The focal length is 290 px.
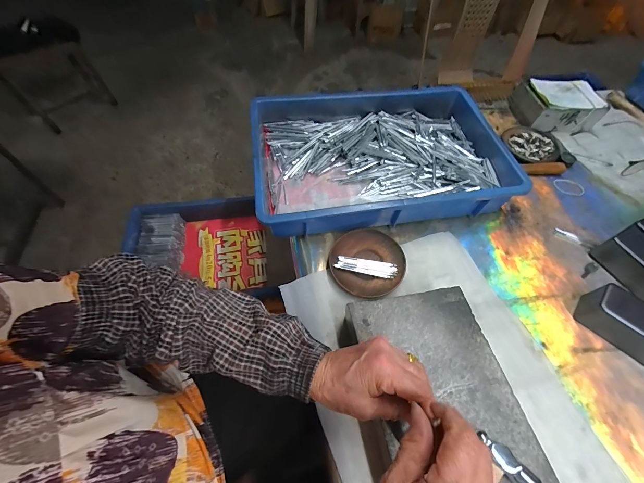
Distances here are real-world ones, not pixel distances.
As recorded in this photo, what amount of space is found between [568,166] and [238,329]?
67.9 cm

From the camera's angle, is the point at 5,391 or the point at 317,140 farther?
the point at 317,140

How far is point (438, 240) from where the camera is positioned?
476 millimetres

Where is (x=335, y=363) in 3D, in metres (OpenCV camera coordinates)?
(0.013, 0.113, 0.269)

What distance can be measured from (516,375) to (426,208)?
0.257 m

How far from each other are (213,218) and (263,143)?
349mm

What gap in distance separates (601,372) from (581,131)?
523mm

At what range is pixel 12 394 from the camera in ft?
0.569

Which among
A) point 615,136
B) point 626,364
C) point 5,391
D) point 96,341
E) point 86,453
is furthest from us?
point 615,136

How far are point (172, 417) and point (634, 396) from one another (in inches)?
21.79

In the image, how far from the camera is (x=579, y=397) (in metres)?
0.370

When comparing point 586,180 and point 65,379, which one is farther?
point 586,180

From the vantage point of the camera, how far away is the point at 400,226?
0.497 metres

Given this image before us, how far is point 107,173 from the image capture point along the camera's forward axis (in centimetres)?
132.1

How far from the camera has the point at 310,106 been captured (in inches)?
21.89

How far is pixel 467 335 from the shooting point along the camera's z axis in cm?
34.7

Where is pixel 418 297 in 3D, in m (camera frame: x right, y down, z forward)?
(0.123, 0.072, 0.370)

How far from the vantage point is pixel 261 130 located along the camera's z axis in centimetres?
56.3

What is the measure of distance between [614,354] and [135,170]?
1610 millimetres

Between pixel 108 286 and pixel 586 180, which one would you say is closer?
pixel 108 286

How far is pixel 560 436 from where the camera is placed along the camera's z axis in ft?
1.130

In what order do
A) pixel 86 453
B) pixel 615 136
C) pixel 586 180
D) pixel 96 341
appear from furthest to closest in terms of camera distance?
pixel 615 136, pixel 586 180, pixel 96 341, pixel 86 453

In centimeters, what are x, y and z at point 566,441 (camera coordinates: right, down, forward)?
(28.9, 23.7, 34.3)
